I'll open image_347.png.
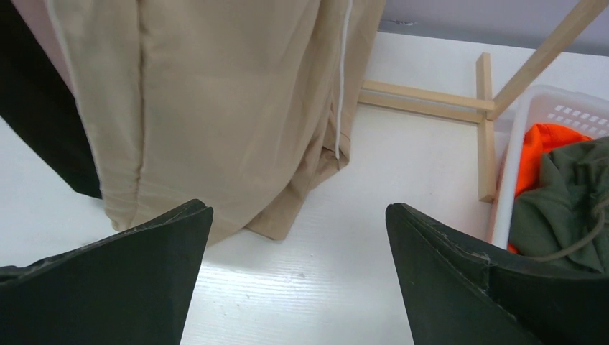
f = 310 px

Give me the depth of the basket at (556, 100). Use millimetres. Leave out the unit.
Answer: 384
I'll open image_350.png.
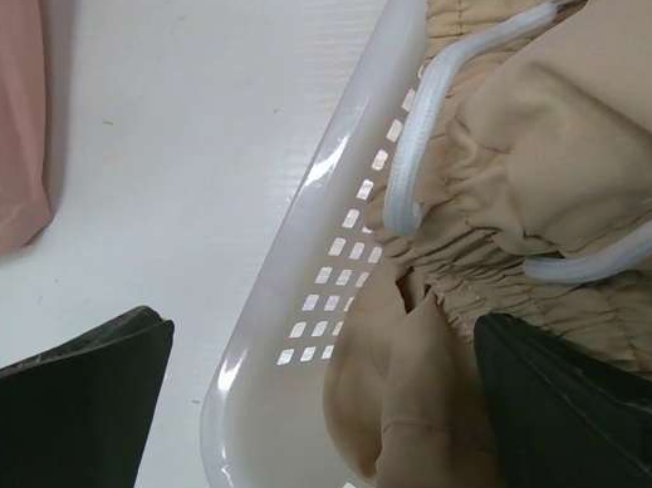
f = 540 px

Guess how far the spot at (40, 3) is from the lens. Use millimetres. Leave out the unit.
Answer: 333
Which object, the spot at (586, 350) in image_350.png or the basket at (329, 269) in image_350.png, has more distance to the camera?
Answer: basket at (329, 269) in image_350.png
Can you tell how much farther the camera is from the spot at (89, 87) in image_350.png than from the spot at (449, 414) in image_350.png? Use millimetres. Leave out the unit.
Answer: 195
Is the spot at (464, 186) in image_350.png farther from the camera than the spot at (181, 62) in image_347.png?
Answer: No
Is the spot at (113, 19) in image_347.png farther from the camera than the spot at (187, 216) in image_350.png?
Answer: No
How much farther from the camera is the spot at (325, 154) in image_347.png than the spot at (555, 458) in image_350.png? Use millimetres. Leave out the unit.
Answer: 328
